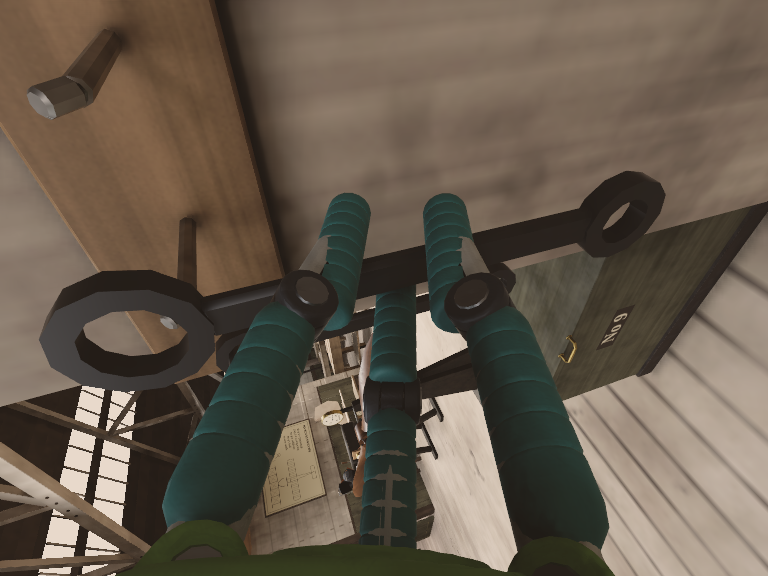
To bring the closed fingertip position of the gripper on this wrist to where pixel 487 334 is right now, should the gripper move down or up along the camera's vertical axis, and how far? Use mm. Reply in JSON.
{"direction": "down", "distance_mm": 20}

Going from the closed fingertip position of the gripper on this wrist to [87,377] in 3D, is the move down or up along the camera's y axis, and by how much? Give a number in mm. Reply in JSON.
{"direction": "down", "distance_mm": 36}

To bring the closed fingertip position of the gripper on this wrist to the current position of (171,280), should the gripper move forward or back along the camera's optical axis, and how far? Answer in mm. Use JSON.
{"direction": "back", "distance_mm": 21}

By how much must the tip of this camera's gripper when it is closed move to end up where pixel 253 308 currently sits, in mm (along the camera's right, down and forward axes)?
(-42, 17, -13)

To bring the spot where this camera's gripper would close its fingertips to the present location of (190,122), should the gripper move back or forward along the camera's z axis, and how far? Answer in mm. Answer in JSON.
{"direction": "forward", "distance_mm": 45}

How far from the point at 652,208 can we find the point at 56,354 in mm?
193

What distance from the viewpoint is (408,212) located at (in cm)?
26.6

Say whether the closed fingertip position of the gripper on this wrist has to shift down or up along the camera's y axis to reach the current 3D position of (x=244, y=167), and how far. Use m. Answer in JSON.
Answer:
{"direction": "up", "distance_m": 0.047}

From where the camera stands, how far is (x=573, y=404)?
222.8 cm

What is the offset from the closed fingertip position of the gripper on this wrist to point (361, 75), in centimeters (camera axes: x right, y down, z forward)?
(-1.5, -9.5, 7.2)

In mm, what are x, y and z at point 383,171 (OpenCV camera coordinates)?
(0, -69, 240)

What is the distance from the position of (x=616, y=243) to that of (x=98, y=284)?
0.17 m

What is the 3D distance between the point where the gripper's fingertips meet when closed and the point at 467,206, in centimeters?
16.6

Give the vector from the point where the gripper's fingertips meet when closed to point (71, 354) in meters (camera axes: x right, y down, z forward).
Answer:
(-0.085, 0.028, -0.024)

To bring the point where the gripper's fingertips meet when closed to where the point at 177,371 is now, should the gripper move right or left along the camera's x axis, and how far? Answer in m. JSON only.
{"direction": "left", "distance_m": 0.066}

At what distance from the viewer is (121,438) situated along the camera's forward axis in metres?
10.83

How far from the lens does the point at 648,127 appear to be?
28.8 cm

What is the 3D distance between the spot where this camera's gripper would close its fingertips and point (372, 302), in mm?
182

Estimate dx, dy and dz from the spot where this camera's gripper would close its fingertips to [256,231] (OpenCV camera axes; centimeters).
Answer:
(-7.3, -2.0, 9.0)
